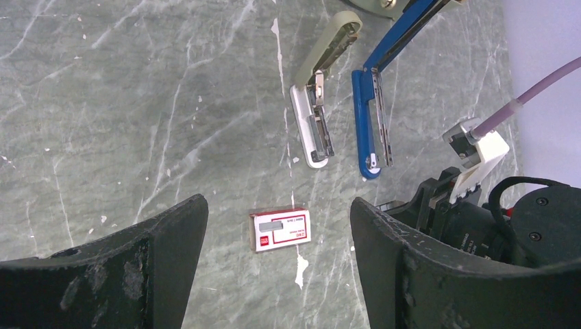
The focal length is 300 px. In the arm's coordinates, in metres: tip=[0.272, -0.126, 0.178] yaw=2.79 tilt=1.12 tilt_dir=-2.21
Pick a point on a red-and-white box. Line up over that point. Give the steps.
Red-and-white box: pixel (281, 226)
Spot straight below the gripper: (197, 205)
Gap right in the picture ≈ 0.086 m
Gap up in the picture ≈ -0.021 m
Picture right, in the arm's axes = (cos(yaw), sin(yaw)) = (cos(2.79), sin(2.79)) = (-0.939, 0.344)
Picture up, in the arm's axes = (-sin(yaw), cos(yaw)) = (-0.344, -0.939)
Move = gap right × picture right + gap up × picture up = 0.086 × (-0.939, 0.344) + (-0.021) × (-0.344, -0.939) = (-0.074, 0.049) m
New position = tip + move = (0.272, -0.126) + (-0.074, 0.049) = (0.198, -0.077) m
Distance to move = √((-0.074)² + 0.049²) = 0.089 m
Lined up already (within 0.02 m)? 0.089 ≥ 0.02, so no
